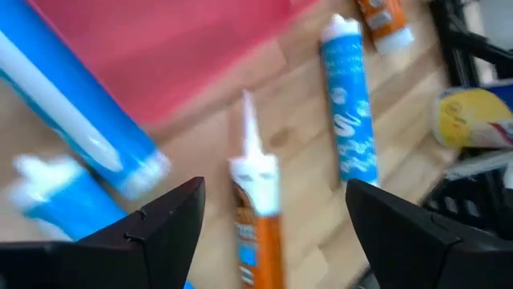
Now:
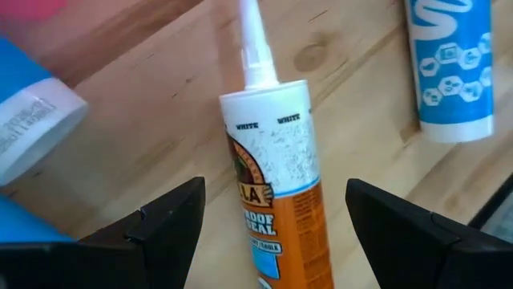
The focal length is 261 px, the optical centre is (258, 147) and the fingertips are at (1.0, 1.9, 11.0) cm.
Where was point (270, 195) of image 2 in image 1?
[254, 216]
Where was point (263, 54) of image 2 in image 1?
[254, 139]
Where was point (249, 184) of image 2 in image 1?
[242, 209]
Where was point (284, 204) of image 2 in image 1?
[262, 222]
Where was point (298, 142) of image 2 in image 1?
[270, 187]
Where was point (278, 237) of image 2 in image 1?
[257, 241]
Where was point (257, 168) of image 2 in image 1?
[247, 200]
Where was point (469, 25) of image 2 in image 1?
[360, 132]
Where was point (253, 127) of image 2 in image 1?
[246, 177]
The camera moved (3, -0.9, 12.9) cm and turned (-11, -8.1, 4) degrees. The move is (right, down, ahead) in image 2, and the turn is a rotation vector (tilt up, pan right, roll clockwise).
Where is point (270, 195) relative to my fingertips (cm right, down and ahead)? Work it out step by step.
Match in image 1: (254, 216)
Lens distortion: small
With the camera's turn undone = (254, 216) rotated by (11, 8.1, -4) degrees = (294, 164)
Parallax in y = 164 - 195 = -31 px
Pixels from centre = 164 - 147 = 17 px
Depth = (focal length * move down - pixels from centre * move ahead) / parallax = (261 * (-0.9) - 17 * 12.9) / (-31) = (-234.9 - 219.3) / (-31) = -454.2 / (-31) = 14.7 cm
Right of the camera = (x - centre x) * depth / focal length = (270 - 258) * 14.7 / 261 = 0.7 cm
Down from the camera = (y - centre y) * depth / focal length = (195 - 147) * 14.7 / 261 = 2.7 cm
Offset = (right, down, depth) - fingertips = (0.7, 2.7, 14.7) - (1.0, 1.9, 11.0) = (-0.3, 0.8, 3.7) cm
Would the fingertips close on that exact spot? no
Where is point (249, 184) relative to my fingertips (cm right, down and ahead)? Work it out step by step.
Match in image 1: (242, 209)
Lens distortion: small
With the camera's turn undone = (242, 209) rotated by (11, 8.1, -4) degrees = (282, 157)
Parallax in x = 282 - 249 = 33 px
Pixels from centre = 282 - 258 = 24 px
Depth = (focal length * move right - pixels from centre * move ahead) / parallax = (261 * 3 - 24 * 12.9) / 33 = (783 - 309.6) / 33 = 473.4 / 33 = 14.3 cm
Right of the camera = (x - centre x) * depth / focal length = (249 - 258) * 14.3 / 261 = -0.5 cm
Down from the camera = (y - centre y) * depth / focal length = (184 - 147) * 14.3 / 261 = 2.0 cm
Offset = (right, down, depth) - fingertips = (-0.5, 2.0, 14.3) - (1.0, 1.9, 11.0) = (-1.5, 0.1, 3.3) cm
Would the fingertips close on that exact spot? no
